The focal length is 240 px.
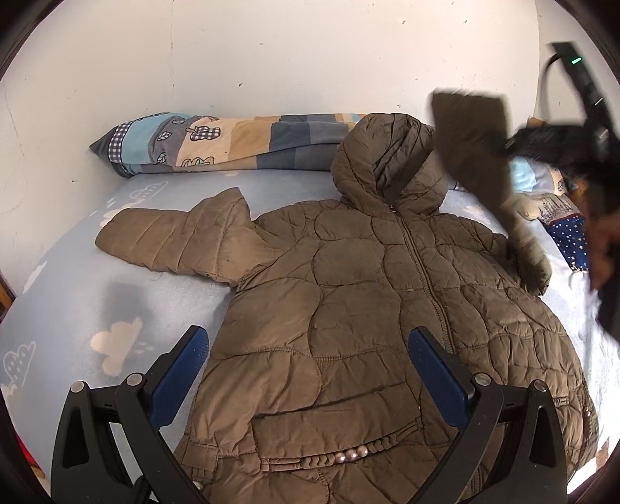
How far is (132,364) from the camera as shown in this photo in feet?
0.67

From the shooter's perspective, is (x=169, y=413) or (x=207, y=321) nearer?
(x=169, y=413)

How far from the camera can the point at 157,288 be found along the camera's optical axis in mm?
295

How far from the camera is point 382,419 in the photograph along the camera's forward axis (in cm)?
15.5

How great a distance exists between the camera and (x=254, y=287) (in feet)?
0.89

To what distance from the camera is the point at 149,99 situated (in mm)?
813

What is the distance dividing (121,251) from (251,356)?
32.9 cm

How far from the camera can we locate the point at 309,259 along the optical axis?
31.1 cm

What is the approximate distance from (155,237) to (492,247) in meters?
0.62

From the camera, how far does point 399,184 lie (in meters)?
0.50

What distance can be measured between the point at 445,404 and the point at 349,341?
0.504 feet

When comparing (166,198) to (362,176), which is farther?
(166,198)

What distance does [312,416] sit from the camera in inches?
6.31

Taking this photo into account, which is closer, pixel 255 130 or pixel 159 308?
pixel 159 308

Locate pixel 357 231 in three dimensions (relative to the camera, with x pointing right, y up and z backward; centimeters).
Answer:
(7.8, 4.2, -37.0)

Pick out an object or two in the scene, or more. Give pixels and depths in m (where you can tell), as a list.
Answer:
- long patchwork bolster (232, 143): 0.590 m
- light blue cloud-print sheet (78, 302)
- brown quilted hooded jacket (348, 310): 0.246 m

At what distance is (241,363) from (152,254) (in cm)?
24.9

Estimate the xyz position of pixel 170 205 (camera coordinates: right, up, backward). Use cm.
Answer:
(-32.2, 12.4, -48.4)
